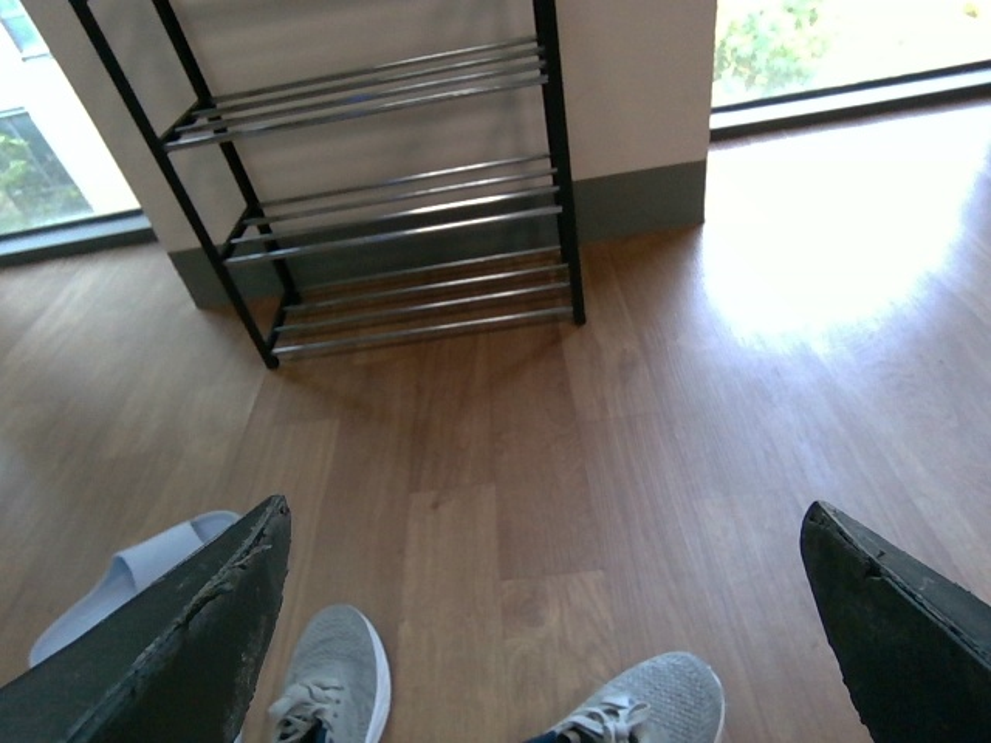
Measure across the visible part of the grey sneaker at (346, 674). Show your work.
Physical size ~ 9.0 cm
Opposite edges: (287, 674), (389, 674)
Size in the image = 389 - 287 = 102 px
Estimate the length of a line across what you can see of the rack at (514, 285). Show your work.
Physical size ~ 51.5 cm
Opposite edges: (169, 184), (568, 146)
Size in the image = sqrt((568 - 169)**2 + (184 - 146)**2) = 401 px
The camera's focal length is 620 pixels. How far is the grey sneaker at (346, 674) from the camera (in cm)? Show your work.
Depth = focal length * physical size / size in the image = 620 * 9.0 / 102 = 54.7 cm
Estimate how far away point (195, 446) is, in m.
0.847
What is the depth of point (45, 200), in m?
1.461
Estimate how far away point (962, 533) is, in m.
0.590
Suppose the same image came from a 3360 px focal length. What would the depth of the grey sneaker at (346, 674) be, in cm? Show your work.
Depth = focal length * physical size / size in the image = 3360 * 9.0 / 102 = 296.5 cm
